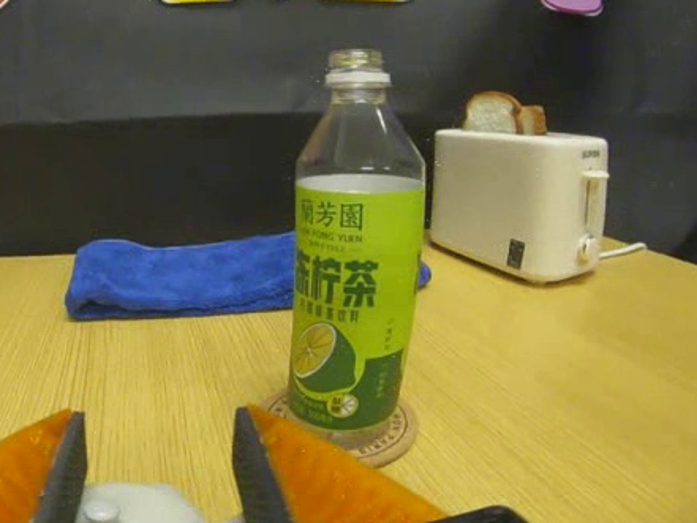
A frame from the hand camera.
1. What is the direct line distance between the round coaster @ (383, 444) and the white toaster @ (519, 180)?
0.322 m.
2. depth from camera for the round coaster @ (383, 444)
0.242 m.
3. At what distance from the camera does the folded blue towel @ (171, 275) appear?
0.439 m.
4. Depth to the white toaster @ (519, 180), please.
0.463 m.
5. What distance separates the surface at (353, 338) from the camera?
0.212 m.
